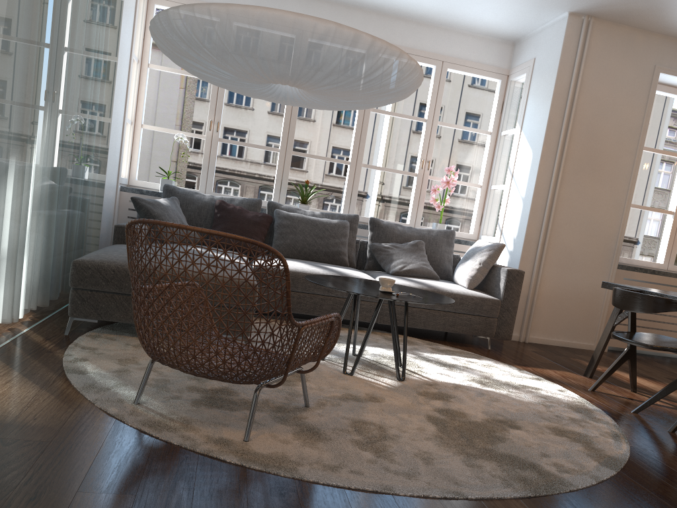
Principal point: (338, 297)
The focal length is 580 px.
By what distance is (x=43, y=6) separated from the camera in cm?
267

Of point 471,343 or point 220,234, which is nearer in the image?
point 220,234

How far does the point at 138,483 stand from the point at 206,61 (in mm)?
2103

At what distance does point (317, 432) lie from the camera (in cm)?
222

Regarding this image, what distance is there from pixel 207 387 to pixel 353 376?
85cm

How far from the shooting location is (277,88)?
3302 millimetres

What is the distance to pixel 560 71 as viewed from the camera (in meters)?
4.91

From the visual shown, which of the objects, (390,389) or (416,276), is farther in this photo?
(416,276)

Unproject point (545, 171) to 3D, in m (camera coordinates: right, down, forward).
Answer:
(1.78, -1.09, 5.02)

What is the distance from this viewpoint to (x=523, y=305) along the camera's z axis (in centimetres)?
519

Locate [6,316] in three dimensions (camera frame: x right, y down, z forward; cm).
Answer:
(-154, 9, 272)

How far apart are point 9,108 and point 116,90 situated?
82.6 inches

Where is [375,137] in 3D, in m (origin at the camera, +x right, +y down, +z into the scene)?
(3.66, -15.74, 57.29)

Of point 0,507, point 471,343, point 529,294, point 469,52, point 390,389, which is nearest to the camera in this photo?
point 0,507

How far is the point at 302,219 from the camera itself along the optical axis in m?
4.91

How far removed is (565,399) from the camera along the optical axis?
10.9 feet

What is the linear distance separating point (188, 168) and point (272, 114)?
10.3 meters

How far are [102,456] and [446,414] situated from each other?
60.4 inches

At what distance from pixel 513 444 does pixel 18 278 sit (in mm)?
2403

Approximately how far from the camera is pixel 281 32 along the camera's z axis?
2.52 metres

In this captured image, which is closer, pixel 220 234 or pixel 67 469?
pixel 67 469

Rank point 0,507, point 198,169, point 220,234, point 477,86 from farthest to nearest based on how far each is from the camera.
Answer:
point 198,169 > point 477,86 > point 220,234 > point 0,507

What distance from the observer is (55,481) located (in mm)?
1578
